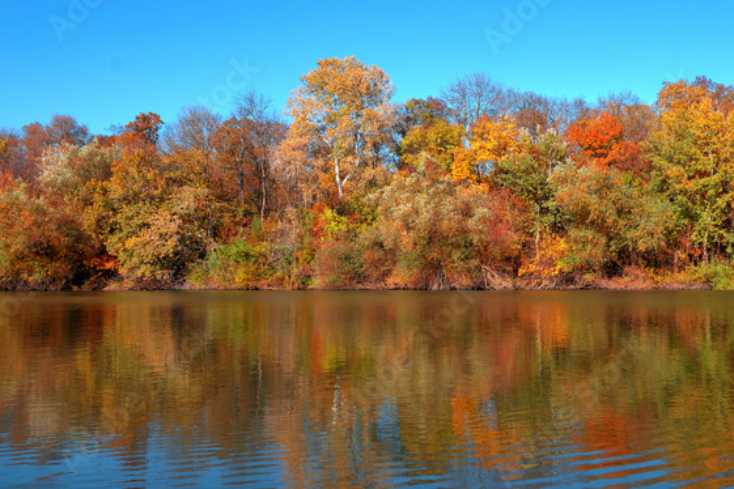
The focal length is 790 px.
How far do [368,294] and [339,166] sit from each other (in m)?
14.6

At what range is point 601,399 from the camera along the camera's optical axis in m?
12.6

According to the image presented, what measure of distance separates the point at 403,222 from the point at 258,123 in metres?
20.7

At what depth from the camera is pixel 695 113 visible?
160ft

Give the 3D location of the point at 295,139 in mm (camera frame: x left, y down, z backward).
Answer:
(5124, -7710, -58498)

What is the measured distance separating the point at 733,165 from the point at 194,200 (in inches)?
1435

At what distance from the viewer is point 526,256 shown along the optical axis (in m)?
51.9

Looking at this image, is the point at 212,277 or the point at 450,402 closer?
the point at 450,402

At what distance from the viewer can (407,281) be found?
172ft

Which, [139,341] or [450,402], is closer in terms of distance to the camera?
[450,402]

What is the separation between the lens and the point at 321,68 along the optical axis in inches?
2344

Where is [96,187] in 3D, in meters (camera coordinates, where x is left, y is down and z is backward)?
(18.37, -4.03, -57.26)

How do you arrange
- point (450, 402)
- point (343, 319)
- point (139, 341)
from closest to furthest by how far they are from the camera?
point (450, 402) < point (139, 341) < point (343, 319)

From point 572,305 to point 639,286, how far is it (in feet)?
49.4

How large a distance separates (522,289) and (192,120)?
3407 cm

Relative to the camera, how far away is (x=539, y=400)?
1270 centimetres

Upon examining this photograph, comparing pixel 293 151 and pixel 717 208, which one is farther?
pixel 293 151

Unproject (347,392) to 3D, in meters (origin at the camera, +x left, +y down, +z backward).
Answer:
(0.29, 2.51, -13.89)

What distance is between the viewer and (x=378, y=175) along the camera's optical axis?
189ft

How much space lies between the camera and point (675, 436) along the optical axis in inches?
393

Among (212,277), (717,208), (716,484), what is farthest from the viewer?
(212,277)

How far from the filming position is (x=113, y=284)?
194 ft

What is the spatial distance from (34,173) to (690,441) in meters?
70.9
